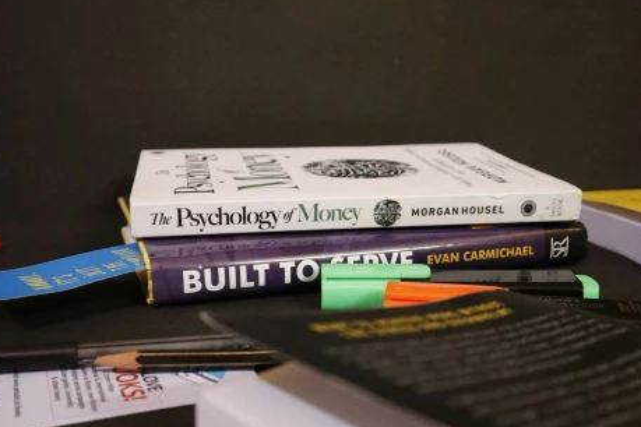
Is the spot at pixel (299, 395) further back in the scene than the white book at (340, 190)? No.
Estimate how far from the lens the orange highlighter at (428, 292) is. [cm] Depth: 41.8 cm.
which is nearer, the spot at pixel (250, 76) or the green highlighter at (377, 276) Going with the green highlighter at (377, 276).
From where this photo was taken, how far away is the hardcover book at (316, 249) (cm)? 47.6 cm or so.
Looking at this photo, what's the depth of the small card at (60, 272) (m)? Its depth is about 0.462 m.
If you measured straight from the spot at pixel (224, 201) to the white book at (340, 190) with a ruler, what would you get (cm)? My estimate is 6.0 cm.
